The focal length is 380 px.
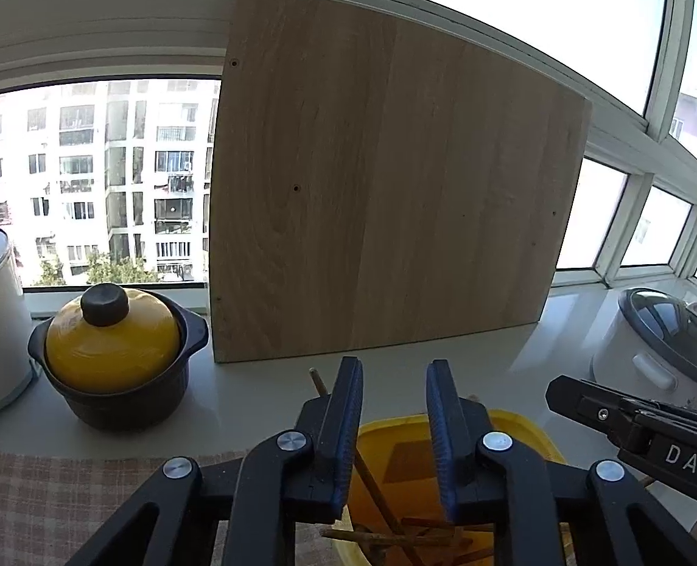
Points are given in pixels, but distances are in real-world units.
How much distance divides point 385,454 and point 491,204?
37.6 cm

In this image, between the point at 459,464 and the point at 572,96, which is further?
the point at 572,96

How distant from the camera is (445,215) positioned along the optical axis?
0.458m

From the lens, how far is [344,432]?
0.085 metres

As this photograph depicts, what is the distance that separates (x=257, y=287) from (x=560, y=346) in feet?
1.647

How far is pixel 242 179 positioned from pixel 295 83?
0.357ft

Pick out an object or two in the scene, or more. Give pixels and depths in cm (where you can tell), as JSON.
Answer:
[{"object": "checked cloth", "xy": [44, 506]}, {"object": "large wooden board", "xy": [391, 183], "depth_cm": 41.3}, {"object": "yellow plastic container", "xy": [518, 429]}, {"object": "yellow lid", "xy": [114, 353], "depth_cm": 27.9}]

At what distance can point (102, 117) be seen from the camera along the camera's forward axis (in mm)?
357

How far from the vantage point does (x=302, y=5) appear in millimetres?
296

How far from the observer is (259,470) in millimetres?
71

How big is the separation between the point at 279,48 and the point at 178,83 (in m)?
0.151

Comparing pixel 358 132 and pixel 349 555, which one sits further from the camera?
pixel 358 132

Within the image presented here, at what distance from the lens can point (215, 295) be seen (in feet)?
1.282

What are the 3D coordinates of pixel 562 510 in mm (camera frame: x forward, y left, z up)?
(59, -44, -49)

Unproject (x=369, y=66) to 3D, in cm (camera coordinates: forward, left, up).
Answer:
(34.7, -1.6, 22.7)

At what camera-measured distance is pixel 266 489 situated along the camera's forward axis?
65 millimetres

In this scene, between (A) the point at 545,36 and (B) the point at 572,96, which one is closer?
(B) the point at 572,96

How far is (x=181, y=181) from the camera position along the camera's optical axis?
1.459ft
